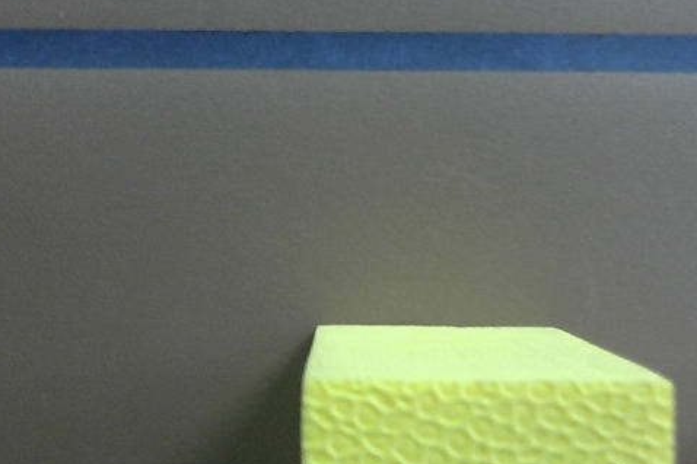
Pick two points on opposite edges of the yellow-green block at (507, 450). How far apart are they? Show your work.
Physical size ≈ 6.0 cm
Opposite edges: (302, 450), (672, 450)
Size in pixels = 672 - 302 = 370 px
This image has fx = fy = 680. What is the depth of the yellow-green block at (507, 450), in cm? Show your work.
Distance from the camera = focal length * physical size / size in pixels = 680 * 6.0 / 370 = 11.0 cm
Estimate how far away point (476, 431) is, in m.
0.109
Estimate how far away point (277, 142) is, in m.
0.170
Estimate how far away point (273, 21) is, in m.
0.170
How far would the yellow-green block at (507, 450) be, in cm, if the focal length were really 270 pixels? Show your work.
Distance from the camera = focal length * physical size / size in pixels = 270 * 6.0 / 370 = 4.4 cm
